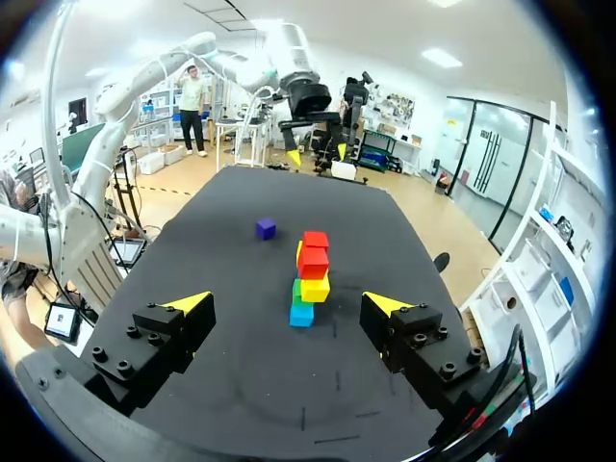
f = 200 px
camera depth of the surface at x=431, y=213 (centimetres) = 255
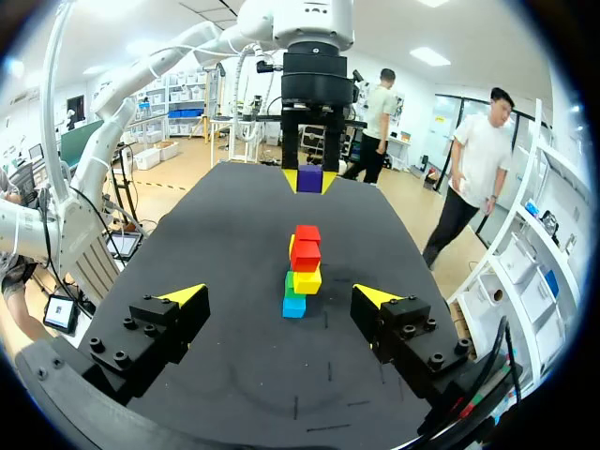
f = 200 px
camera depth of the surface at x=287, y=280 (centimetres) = 30
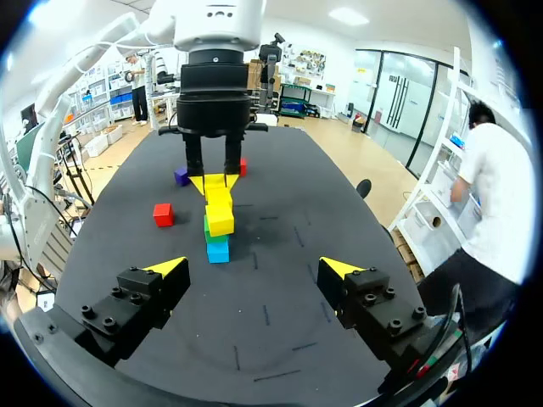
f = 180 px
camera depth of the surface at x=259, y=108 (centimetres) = 252
